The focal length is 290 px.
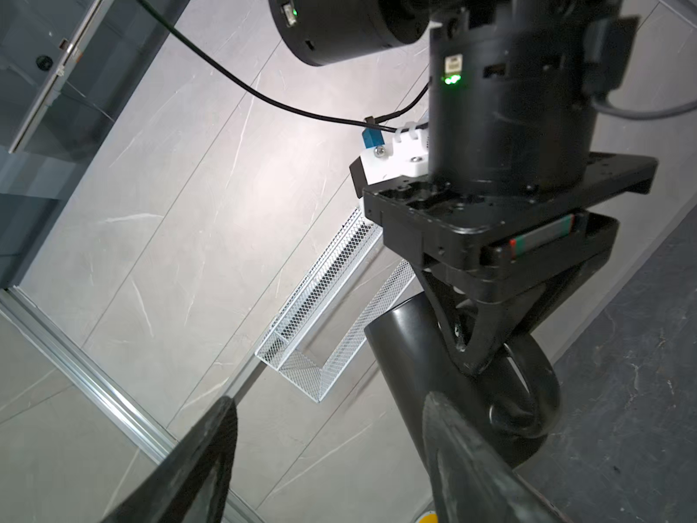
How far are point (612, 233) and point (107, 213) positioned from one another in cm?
78.2

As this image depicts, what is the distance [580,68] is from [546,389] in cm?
12.0

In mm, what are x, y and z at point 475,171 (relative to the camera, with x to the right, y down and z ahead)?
(45, -30, 107)

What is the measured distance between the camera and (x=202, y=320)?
1.962ft

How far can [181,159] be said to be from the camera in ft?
1.87

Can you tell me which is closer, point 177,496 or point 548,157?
point 177,496

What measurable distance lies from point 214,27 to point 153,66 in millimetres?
148

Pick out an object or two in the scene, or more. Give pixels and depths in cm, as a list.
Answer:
- handle (536,393): 14.0 cm

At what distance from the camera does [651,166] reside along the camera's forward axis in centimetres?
11.8

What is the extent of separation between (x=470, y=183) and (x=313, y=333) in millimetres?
521

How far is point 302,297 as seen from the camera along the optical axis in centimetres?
55.6

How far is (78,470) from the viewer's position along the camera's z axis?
501 mm

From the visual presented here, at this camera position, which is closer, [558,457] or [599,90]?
[599,90]

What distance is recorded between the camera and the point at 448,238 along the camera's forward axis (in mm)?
93

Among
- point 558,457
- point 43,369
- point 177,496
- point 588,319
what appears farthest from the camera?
point 43,369

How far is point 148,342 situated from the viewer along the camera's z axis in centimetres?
61.0

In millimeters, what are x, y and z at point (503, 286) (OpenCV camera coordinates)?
(50, 7, 99)

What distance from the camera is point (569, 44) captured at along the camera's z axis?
0.09 meters
